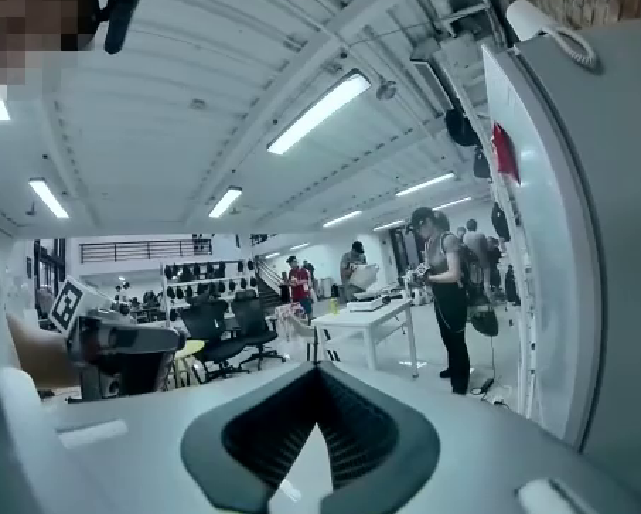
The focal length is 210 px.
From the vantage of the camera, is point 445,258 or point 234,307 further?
point 234,307

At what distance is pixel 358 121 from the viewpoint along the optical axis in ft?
7.728

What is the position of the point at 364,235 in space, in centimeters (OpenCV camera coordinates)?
(96.8, -47.1, 465.5)

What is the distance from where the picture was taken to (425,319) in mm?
3697

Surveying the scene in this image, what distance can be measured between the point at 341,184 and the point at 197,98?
297.5 cm

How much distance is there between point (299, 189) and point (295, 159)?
1.090 metres

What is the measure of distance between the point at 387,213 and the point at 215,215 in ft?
11.405

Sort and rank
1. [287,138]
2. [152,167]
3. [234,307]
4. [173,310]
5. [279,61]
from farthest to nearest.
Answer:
[173,310], [234,307], [152,167], [287,138], [279,61]

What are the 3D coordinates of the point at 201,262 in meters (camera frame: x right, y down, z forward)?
(-2.449, 0.114, 4.092)

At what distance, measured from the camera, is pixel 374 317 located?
1532mm

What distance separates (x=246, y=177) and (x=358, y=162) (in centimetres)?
183.0

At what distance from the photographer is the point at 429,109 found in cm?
218.8

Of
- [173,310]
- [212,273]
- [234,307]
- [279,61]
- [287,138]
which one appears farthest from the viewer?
[212,273]

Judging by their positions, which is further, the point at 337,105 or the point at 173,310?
the point at 173,310

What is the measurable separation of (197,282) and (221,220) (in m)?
1.434

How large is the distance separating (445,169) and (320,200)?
109.24 inches

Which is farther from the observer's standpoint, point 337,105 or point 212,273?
point 212,273

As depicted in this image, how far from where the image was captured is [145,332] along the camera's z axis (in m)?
0.194

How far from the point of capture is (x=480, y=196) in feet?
13.180

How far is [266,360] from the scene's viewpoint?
2.983 meters

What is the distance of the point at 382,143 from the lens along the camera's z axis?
292.1 cm

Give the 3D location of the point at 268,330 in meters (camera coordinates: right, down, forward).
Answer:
(-0.805, 1.131, 3.145)

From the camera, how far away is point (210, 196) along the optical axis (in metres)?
3.177
